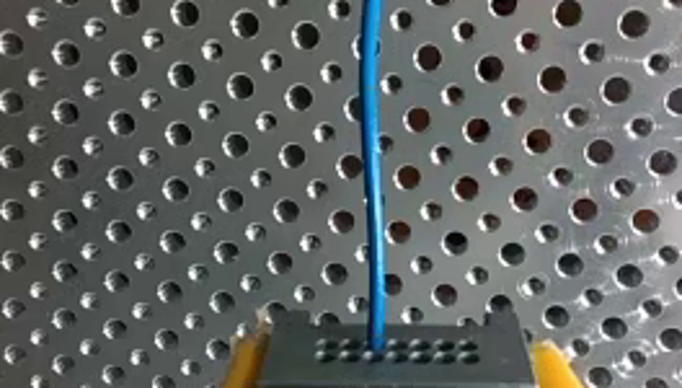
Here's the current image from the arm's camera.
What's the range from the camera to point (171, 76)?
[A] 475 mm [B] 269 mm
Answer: B
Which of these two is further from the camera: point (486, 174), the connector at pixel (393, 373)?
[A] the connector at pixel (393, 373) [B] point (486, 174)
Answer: B
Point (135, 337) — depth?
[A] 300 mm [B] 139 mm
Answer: A
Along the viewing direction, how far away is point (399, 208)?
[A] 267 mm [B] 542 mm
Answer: A
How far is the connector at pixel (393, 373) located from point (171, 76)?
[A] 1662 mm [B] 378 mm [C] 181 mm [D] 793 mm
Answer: C
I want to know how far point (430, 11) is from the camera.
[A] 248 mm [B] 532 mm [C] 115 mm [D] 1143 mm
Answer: A
